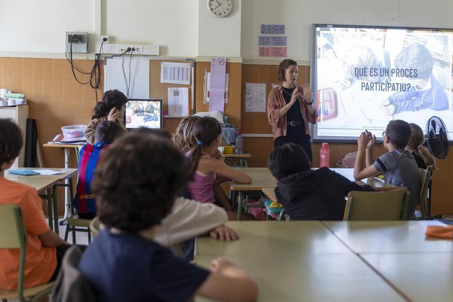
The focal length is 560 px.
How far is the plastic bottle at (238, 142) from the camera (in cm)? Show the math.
Edge pixels: (239, 130), (238, 154)
Real size: about 25.3 cm
Apparent size = sqrt((239 - 238)^2 + (154 - 130)^2) = 24 px
Depth = focal length * real size / apparent size = 560 * 25.3 / 24 = 590.3 cm
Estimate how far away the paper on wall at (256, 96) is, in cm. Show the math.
Edge pixels: (255, 83), (255, 112)
Real size: about 32.8 cm
Apparent size = 112 - 83 = 29 px
Depth = focal length * real size / apparent size = 560 * 32.8 / 29 = 633.4 cm
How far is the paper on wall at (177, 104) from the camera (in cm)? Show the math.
Edge pixels: (178, 87), (178, 117)
Real size: about 33.0 cm
Apparent size = 117 - 87 = 30 px
Depth = focal length * real size / apparent size = 560 * 33.0 / 30 = 616.0 cm
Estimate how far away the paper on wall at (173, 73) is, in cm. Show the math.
Edge pixels: (160, 73), (191, 73)
Real size: about 33.4 cm
Apparent size = 191 - 160 = 31 px
Depth = focal length * real size / apparent size = 560 * 33.4 / 31 = 603.4 cm
